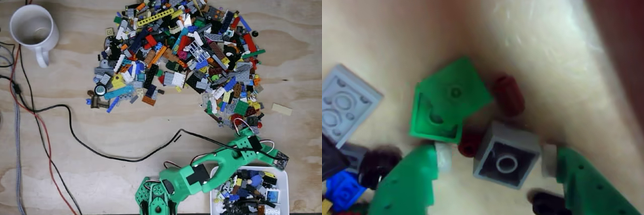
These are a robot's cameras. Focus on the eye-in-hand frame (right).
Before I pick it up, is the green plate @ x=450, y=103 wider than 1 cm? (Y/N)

Y

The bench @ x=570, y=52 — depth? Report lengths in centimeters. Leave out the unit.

10.6

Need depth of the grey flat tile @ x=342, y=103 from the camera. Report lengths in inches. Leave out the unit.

4.4

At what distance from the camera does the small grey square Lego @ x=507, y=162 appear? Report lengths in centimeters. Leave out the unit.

11.3

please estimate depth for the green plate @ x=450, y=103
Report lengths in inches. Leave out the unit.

4.3

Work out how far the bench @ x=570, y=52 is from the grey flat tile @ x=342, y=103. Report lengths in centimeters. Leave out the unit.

11.2

